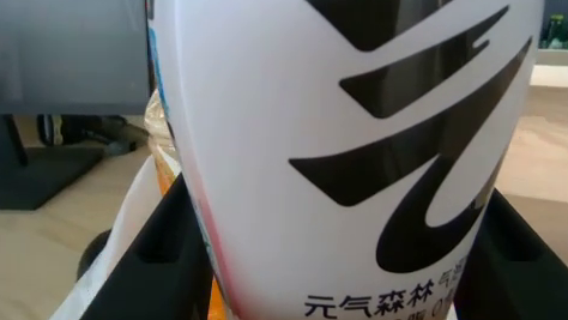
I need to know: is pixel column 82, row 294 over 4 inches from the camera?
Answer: Yes
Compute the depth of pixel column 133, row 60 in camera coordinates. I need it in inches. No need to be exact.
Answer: The depth is 20 inches.
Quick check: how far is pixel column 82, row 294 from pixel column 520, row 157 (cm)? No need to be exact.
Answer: approx 48 centimetres
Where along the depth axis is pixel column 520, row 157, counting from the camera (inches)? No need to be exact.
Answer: I'd say 19 inches.
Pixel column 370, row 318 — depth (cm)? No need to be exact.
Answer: That's 7 centimetres.
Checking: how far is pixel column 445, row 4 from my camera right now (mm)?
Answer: I'd say 49 millimetres.
